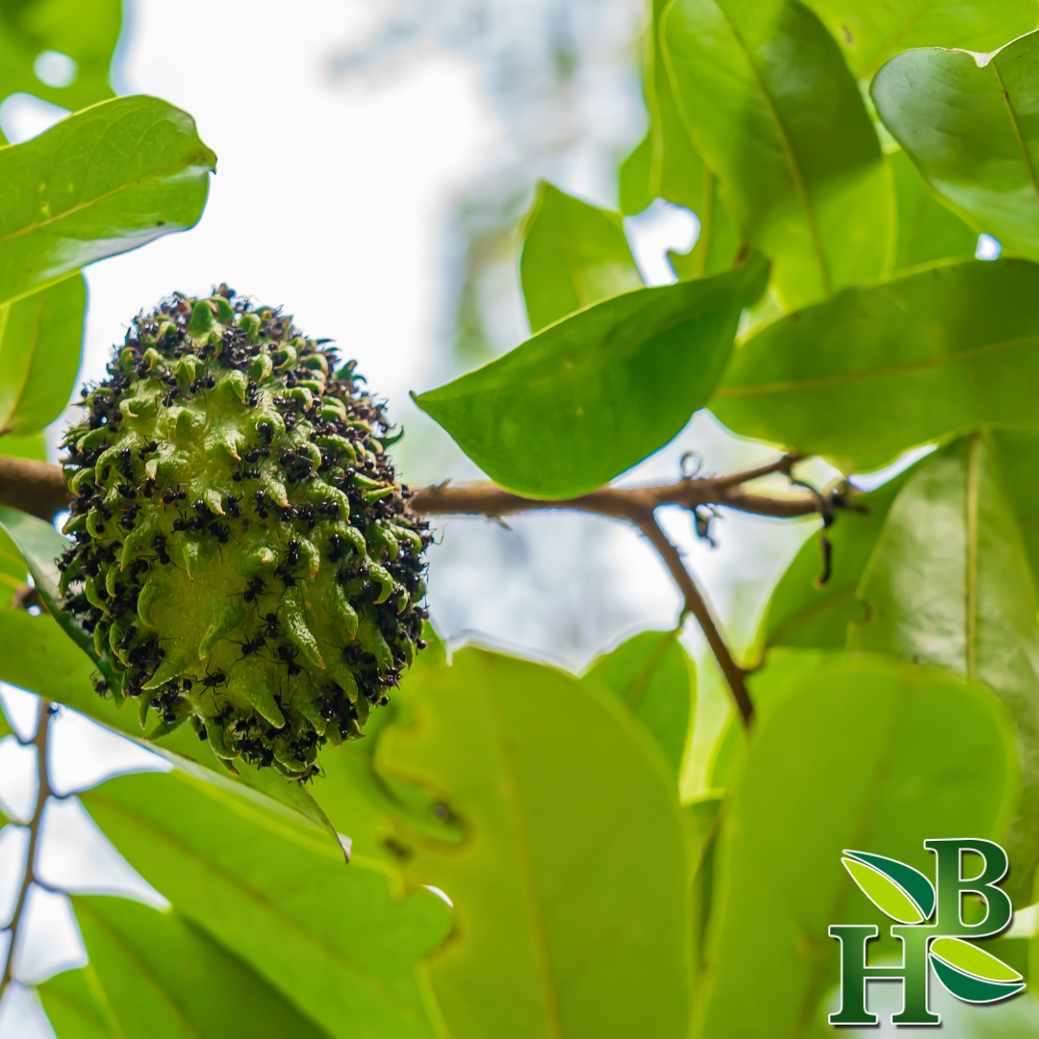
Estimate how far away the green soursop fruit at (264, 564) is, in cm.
88.7
